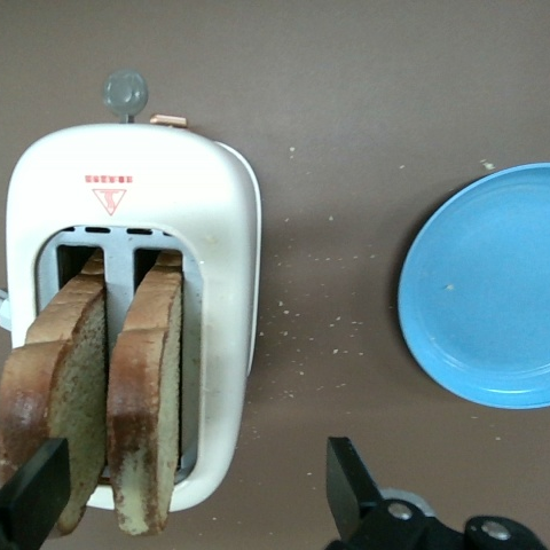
The bread slice at x=54, y=377: still ahead of the fingertips after they advance 3 centimetres in the direction they face?

Nope.

Operator question: how far should I jog the arm left/right and up/down to center on the bread slice at x=54, y=377, in centimeters?

left: 5.8 / up: 2.3

Tell me the gap between the fingertips and the blue plate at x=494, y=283. Measure in centimeters.

30.8

